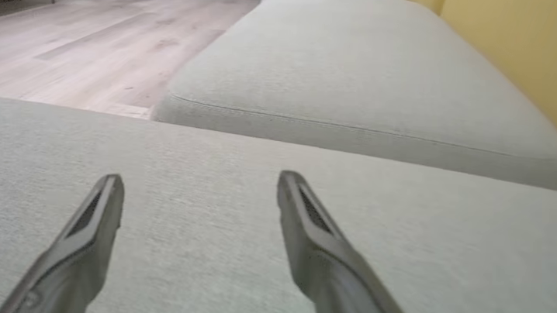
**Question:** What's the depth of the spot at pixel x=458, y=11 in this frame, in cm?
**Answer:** Roughly 122.7 centimeters.

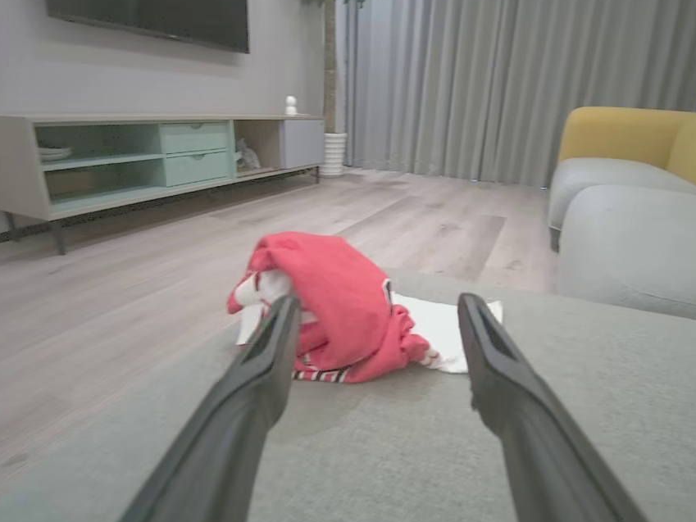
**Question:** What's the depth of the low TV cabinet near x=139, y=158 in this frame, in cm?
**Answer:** Roughly 185.6 centimeters.

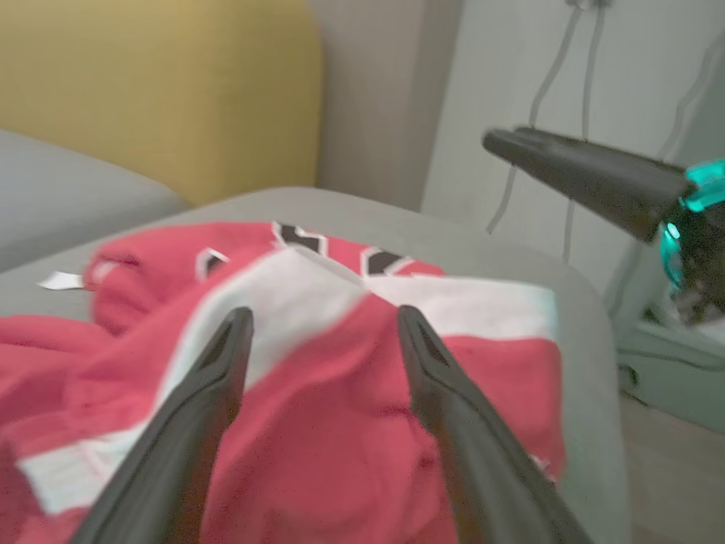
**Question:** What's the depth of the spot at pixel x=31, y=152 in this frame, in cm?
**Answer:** Roughly 62.5 centimeters.

